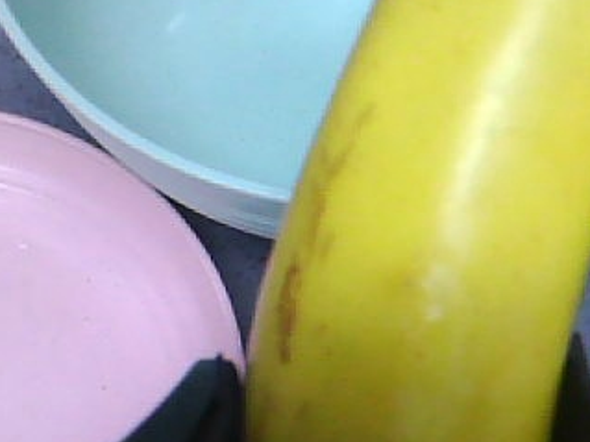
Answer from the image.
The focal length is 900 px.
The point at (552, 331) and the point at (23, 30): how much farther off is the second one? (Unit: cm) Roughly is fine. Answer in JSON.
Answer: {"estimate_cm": 12}
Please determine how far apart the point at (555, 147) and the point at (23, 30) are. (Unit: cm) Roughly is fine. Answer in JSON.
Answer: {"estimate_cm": 16}
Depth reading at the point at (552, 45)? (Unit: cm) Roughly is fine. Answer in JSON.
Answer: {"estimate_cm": 10}
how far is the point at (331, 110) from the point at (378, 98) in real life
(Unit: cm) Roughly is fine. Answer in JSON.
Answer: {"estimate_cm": 1}
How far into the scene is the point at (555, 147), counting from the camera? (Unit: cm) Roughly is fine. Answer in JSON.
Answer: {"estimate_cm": 10}
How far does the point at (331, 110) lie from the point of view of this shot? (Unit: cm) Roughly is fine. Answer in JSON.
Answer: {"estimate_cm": 11}
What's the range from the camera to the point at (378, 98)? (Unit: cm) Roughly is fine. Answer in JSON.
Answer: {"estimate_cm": 11}
